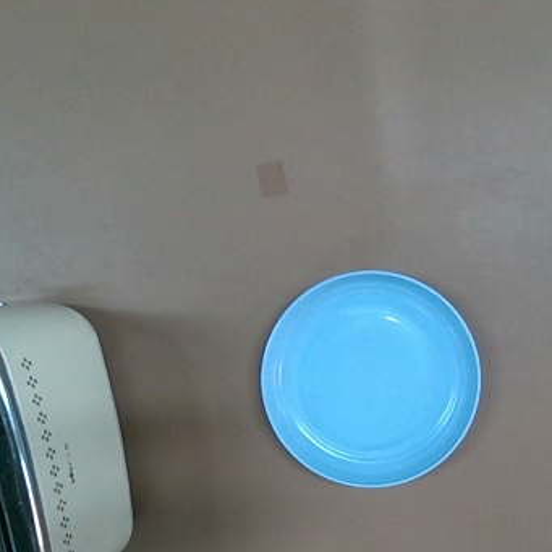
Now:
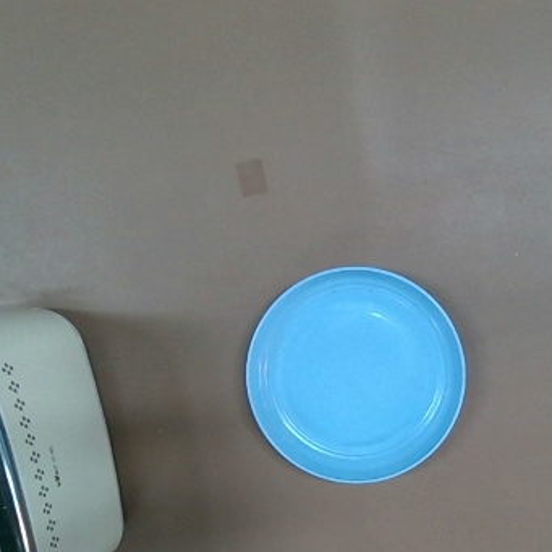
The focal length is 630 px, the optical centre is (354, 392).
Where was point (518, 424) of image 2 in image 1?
[531, 432]
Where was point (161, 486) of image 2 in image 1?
[171, 486]
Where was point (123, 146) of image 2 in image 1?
[144, 144]
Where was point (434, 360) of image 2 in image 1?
[449, 366]
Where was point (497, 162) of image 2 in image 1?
[517, 170]
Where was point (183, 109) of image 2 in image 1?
[206, 109]
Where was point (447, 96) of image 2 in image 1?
[469, 103]
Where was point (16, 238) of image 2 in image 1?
[34, 234]
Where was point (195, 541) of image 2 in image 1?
[203, 542]
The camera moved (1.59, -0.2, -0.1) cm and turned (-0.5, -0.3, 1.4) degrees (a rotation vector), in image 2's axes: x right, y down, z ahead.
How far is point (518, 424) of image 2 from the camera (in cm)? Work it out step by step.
Same point in image 1: (531, 432)
Lens distortion: small
Corrected for the turn = (531, 432) rotated by (0.5, 0.3, -1.4) degrees = (535, 422)
Parallax in x = 535 − 518 = 17 px
Pixels from centre = 535 − 354 = 181 px
Depth = (focal length × move right − pixels from centre × move ahead) ÷ parallax = (630 × 1.59 − 181 × (-0.1)) ÷ 17 = (1001.7 − (-18.1)) ÷ 17 = 1019.8 ÷ 17 = 60.0 cm
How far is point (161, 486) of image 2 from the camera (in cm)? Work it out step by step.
Same point in image 1: (171, 486)
Lens distortion: small
Corrected for the turn = (171, 486) rotated by (0.5, 0.3, -1.4) degrees = (177, 485)
Parallax in x = 177 − 161 = 16 px
Pixels from centre = 177 − 354 = -177 px
Depth = (focal length × move right − pixels from centre × move ahead) ÷ parallax = (630 × 1.59 − (-177) × (-0.1)) ÷ 16 = (1001.7 − 17.7) ÷ 16 = 984 ÷ 16 = 61.5 cm
